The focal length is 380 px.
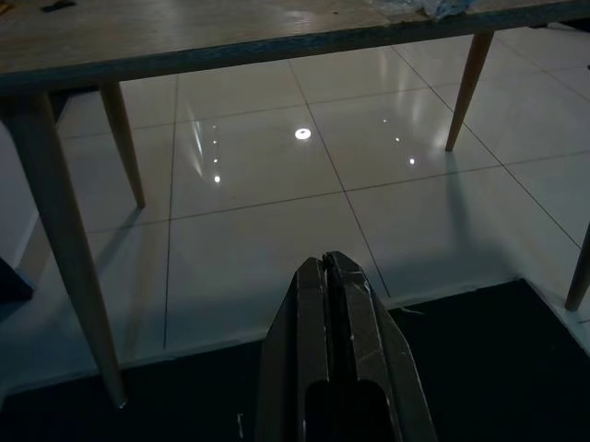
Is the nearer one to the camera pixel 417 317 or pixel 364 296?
pixel 364 296

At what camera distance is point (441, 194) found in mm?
1173

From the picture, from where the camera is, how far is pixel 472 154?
129.4 cm

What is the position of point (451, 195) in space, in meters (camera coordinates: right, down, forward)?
(0.474, -0.081, 1.169)

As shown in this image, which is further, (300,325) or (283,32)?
(283,32)

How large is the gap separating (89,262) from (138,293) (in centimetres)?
42.6

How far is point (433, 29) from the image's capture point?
32.9 centimetres

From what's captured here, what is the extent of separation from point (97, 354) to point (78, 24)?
0.55m

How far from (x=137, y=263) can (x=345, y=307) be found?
1.05 metres

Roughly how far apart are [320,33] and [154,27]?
0.15m

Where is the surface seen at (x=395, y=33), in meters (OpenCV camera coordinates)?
(0.084, -0.163, 0.324)

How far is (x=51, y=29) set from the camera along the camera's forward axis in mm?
353

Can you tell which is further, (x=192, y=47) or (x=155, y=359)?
(x=155, y=359)

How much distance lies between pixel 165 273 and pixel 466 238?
2.729 ft

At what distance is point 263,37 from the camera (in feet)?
1.02

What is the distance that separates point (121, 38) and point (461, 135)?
1.28m

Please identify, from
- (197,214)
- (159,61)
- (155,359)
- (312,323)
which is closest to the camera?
(312,323)

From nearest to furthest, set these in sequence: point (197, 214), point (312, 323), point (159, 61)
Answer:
point (312, 323)
point (159, 61)
point (197, 214)

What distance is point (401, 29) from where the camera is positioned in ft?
1.05

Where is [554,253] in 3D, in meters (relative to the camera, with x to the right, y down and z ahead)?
(0.692, 0.086, 1.015)

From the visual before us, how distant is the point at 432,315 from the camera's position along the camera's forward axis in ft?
2.96

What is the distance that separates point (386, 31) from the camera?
0.32 m

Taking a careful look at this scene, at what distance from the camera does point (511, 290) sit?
37.02 inches
